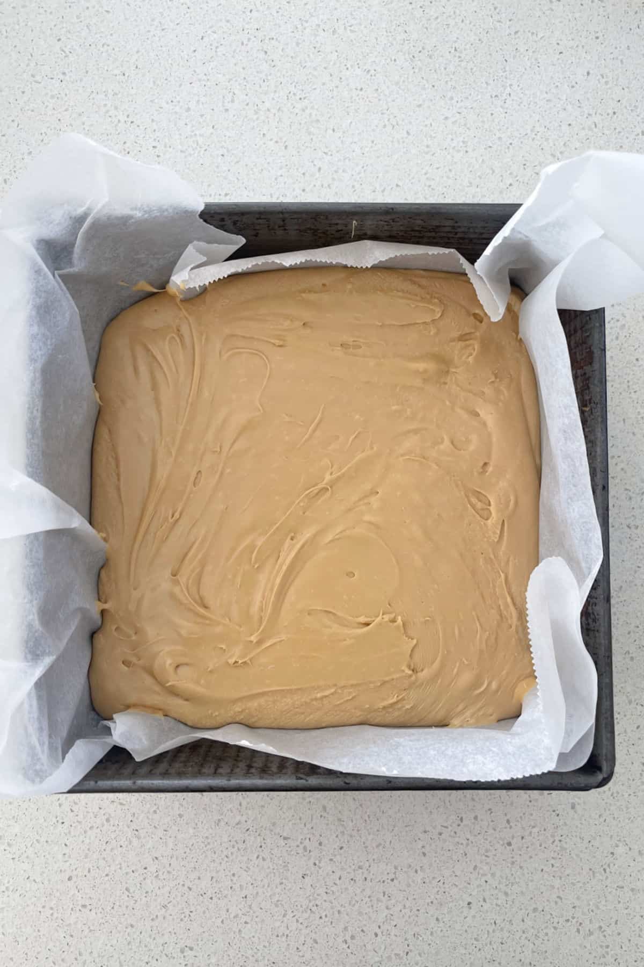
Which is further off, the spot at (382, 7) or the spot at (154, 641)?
the spot at (382, 7)
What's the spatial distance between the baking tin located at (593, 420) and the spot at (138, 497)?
17.7 cm
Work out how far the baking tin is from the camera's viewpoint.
39.0 cm
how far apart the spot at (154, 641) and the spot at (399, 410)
13.1 cm
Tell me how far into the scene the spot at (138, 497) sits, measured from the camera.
40.7 cm
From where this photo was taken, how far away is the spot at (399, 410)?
40.9 cm
